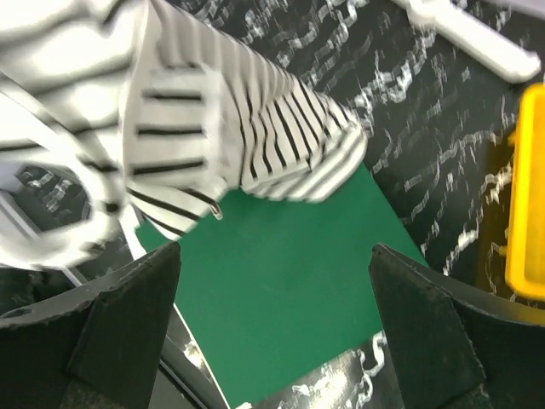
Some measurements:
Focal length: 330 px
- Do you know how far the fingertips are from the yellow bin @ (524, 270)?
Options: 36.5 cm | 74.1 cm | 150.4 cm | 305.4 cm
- 36.5 cm
